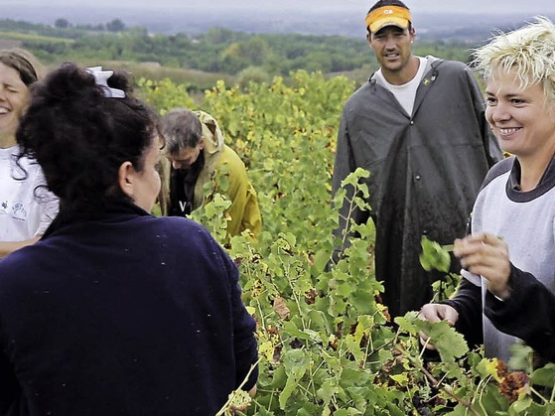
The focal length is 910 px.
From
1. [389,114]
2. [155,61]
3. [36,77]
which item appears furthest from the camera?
[155,61]

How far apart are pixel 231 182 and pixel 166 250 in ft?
7.58

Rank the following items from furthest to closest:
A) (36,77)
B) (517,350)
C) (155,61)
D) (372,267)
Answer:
(155,61) → (372,267) → (36,77) → (517,350)

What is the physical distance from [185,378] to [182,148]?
2.22m

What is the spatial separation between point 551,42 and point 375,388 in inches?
35.3

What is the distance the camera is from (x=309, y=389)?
7.00 ft

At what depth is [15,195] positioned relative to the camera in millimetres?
2762

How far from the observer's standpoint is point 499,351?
2.18 m

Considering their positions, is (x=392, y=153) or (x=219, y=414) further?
(x=392, y=153)

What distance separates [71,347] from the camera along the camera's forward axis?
5.08 ft

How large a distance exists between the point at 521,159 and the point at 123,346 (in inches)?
41.6

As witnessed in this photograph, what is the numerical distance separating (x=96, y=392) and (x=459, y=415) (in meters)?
0.75

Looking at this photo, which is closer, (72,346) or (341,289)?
(72,346)

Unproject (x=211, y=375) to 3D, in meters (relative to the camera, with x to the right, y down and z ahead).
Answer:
(-0.12, 0.31, 1.68)

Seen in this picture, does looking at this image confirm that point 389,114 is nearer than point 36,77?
No

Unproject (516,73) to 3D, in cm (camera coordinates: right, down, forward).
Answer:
(54, -30, 206)

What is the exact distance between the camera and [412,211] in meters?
3.82

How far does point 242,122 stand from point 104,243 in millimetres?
6973

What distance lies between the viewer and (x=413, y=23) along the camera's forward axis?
3.99 meters

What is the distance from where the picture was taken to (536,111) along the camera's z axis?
6.74 feet

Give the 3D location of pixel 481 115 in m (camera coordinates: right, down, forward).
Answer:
(0.83, -0.38, 3.71)

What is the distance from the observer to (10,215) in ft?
9.07

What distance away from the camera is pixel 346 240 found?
151 inches
